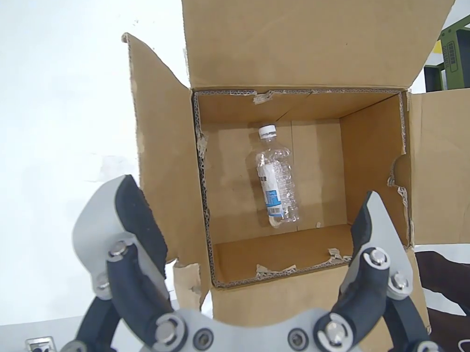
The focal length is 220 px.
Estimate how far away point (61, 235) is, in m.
0.360
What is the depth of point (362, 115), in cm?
39.6
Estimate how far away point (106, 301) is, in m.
0.080
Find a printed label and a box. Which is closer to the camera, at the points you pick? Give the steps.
Printed label: at (267, 172), depth ≈ 37.6 cm
Box: at (319, 50), depth ≈ 24.7 cm
Compare the depths: 24.7 < 37.6
Closer: box
